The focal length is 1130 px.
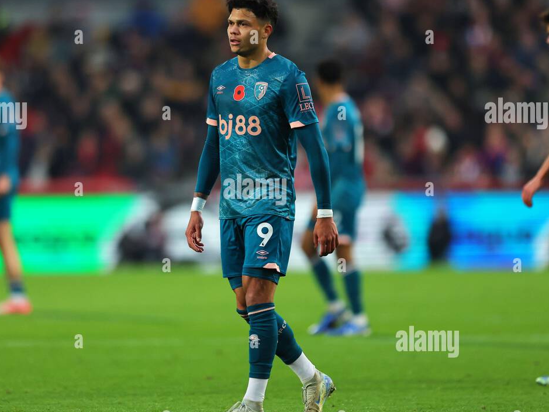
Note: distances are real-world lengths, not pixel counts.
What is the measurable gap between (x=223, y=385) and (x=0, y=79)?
6.22m

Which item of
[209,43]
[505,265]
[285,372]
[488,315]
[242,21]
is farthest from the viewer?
[209,43]

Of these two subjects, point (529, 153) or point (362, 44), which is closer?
point (529, 153)

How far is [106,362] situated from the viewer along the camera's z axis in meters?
9.06

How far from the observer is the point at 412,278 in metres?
16.7

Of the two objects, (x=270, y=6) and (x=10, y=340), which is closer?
(x=270, y=6)

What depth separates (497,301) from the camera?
1355 centimetres

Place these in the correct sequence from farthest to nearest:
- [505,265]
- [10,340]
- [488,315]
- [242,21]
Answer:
[505,265] > [488,315] > [10,340] > [242,21]

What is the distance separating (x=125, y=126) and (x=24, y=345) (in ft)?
39.4

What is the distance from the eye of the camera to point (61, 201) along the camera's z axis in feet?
60.7

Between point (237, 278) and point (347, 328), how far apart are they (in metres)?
4.57

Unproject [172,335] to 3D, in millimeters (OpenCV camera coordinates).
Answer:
(-987, 1249, 10832)

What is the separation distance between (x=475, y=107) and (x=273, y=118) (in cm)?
1598

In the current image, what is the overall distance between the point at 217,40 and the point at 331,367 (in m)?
15.8

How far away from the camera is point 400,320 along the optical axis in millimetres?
11959

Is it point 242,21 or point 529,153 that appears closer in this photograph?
point 242,21

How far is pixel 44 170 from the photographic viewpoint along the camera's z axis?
21575mm

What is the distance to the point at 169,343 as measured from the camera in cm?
1024

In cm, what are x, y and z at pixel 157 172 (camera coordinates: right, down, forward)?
(-217, -62, 2083)

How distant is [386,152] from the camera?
2135 cm

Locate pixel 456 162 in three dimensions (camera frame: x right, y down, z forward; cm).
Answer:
(334, -79, 2066)

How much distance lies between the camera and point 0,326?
37.4 feet

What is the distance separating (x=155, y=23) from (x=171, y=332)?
14558 mm
